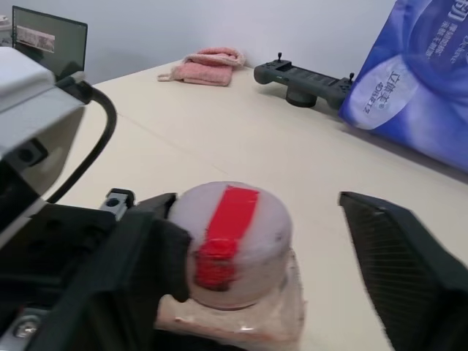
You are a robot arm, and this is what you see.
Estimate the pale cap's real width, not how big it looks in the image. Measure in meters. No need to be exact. Looks like 0.03 metres.
